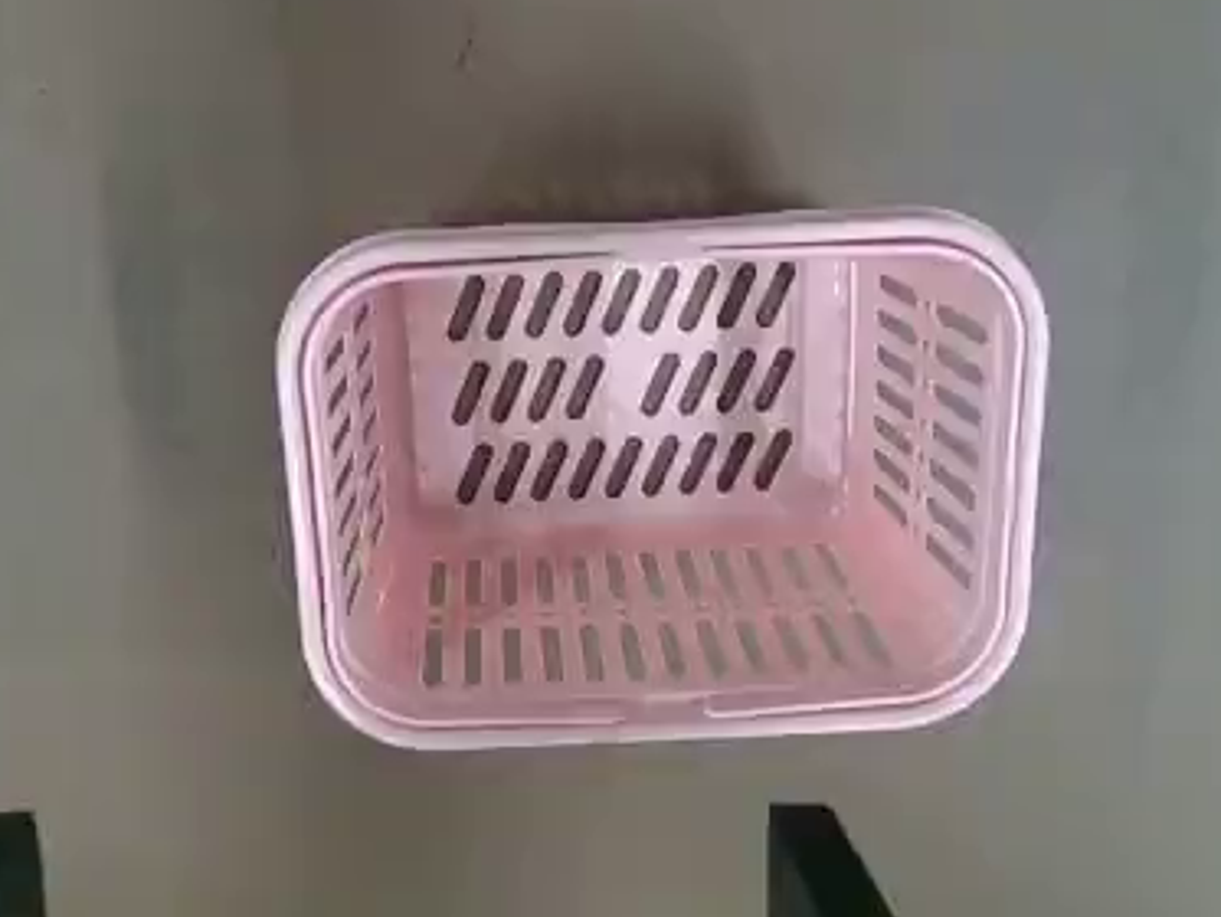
> What's the depth of the emptied small pink basket in this frame?
A) 218.9 cm B) 62.0 cm C) 116.5 cm
B
> Please tell me how long the emptied small pink basket is.
A) 43.0 cm B) 27.2 cm
B
